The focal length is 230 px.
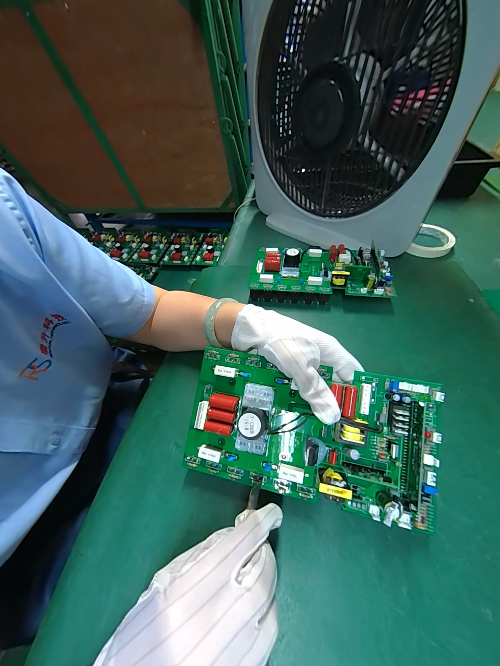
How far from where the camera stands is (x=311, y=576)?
0.200 metres

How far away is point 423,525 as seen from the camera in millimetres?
194

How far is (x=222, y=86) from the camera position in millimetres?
581

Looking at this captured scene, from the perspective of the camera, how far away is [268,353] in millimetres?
224

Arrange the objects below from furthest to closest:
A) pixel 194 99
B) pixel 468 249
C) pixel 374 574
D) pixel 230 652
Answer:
pixel 194 99, pixel 468 249, pixel 374 574, pixel 230 652

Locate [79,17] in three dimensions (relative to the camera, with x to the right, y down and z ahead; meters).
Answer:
(-0.375, -0.694, 0.506)

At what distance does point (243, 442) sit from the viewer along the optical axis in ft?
0.746

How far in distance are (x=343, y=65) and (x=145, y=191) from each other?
78.5 centimetres

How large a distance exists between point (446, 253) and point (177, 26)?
2.369ft

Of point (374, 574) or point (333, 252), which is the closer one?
point (374, 574)

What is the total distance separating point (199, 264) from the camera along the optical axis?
2.802 ft

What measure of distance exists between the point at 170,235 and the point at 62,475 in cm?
90.9

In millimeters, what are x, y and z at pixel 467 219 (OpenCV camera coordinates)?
(475, -247, 503)

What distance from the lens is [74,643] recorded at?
0.184 meters

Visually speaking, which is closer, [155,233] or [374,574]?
[374,574]

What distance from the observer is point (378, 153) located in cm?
34.8

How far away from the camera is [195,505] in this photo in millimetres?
235

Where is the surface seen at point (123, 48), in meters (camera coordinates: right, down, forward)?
(-0.296, -0.664, 0.537)

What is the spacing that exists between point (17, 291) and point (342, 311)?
0.396 metres

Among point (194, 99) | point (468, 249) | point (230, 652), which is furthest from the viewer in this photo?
point (194, 99)

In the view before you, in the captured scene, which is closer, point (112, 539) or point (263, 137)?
point (112, 539)

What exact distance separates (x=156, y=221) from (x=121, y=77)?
50.9 cm

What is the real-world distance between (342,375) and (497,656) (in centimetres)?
22.0
